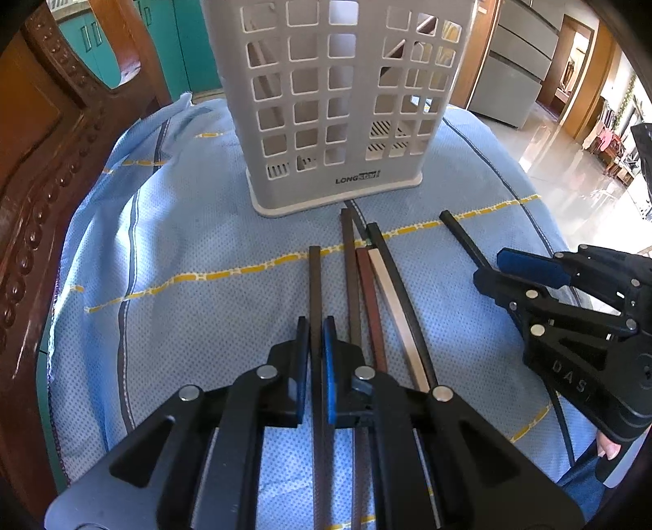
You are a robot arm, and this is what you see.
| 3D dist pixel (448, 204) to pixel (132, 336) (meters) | 0.230 |
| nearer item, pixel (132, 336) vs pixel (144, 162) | pixel (132, 336) |
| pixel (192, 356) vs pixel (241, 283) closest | pixel (192, 356) |
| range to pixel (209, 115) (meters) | 0.221 |
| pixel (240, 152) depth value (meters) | 0.188 |
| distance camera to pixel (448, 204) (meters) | 0.168 |
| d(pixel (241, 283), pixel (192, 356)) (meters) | 0.048 |
